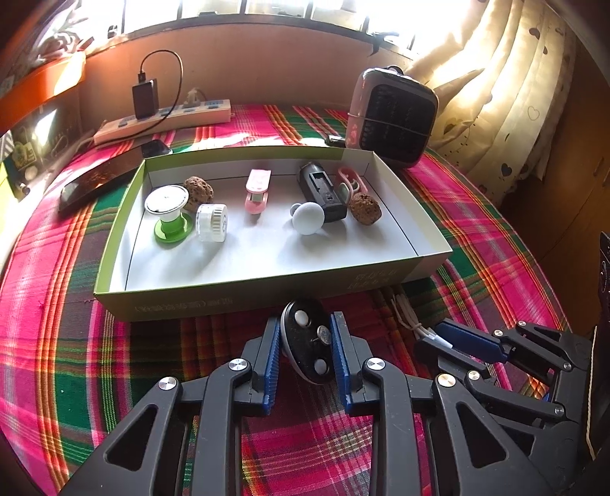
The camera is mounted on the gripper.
From the camera's viewpoint, on which side of the white ball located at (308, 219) is the white ribbed cap located at (210, 221) located: left or right?
left
On the horizontal interval spanning the centers of the white ball and the white ribbed cap located at (210, 221), which end, left or right, is the white ball at?
right
